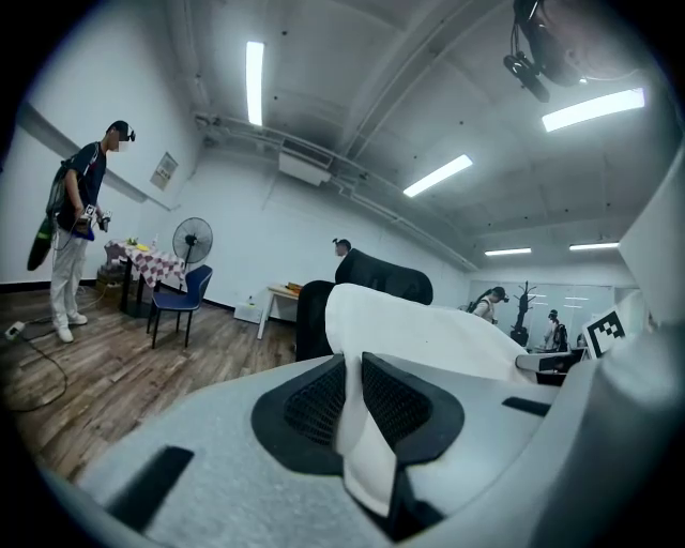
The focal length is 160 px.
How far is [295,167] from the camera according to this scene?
8.290 ft

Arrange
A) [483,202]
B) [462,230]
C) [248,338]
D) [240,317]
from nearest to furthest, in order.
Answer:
1. [248,338]
2. [240,317]
3. [483,202]
4. [462,230]

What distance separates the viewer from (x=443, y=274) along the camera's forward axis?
4.465 meters

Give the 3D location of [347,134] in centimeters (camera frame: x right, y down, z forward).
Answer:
(-0.9, -225.0, 212.3)

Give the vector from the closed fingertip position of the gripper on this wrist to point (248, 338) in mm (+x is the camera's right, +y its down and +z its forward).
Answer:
(-1300, 787, 1739)

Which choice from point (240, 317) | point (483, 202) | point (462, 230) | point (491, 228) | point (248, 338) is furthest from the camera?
point (462, 230)

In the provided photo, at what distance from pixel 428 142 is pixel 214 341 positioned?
4103 mm

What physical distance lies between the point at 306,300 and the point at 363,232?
10.736 ft

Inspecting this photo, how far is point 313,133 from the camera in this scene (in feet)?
7.620

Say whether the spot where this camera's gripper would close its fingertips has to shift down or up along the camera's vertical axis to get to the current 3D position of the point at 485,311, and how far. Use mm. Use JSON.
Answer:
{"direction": "down", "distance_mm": 446}

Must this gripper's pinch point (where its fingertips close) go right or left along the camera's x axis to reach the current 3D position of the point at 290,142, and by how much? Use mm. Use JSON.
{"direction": "left", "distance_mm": 930}

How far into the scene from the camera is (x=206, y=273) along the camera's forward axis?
126.2 centimetres

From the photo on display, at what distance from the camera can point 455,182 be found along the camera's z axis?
2.722 meters

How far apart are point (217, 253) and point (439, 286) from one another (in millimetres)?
5464

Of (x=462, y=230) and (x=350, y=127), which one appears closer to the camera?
(x=350, y=127)

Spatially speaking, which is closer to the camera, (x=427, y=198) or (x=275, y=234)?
(x=275, y=234)

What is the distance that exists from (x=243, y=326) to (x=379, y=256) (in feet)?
9.894

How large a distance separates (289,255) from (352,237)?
1376mm

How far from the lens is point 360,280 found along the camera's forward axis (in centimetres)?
51.4

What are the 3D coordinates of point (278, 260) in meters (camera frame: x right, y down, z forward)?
(-1.315, -0.266, 2.947)

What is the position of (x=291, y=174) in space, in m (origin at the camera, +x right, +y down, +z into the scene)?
(-1.089, -1.935, 2.769)

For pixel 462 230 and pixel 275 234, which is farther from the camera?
pixel 462 230

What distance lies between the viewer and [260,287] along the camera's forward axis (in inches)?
111.18

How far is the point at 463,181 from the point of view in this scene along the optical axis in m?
2.598

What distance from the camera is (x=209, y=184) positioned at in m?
2.345

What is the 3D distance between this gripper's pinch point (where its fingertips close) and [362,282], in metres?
0.412

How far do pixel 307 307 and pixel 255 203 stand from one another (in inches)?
125.75
